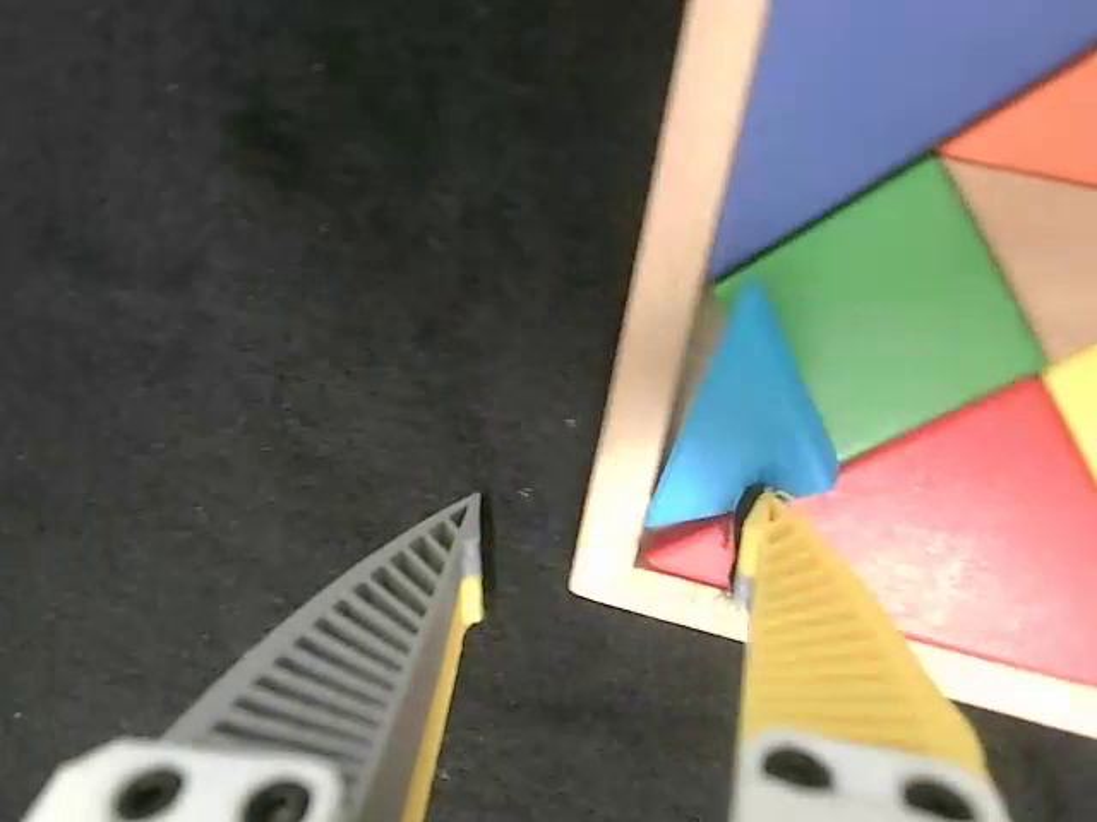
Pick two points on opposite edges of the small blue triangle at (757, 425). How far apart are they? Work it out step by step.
True size ≈ 2.5 cm
Edge pixels: (691, 399), (837, 458)
Size in pixels = √((837 - 691)² + (458 - 399)²) = 157 px
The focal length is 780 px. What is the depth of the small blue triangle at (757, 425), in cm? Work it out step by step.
Depth = focal length × true size / size in pixels = 780 × 2.5 / 157 = 12.4 cm
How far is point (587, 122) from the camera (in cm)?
12.4
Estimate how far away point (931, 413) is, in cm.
12.4
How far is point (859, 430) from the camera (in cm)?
12.7
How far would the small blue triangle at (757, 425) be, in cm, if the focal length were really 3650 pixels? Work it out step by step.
Depth = focal length × true size / size in pixels = 3650 × 2.5 / 157 = 58.1 cm
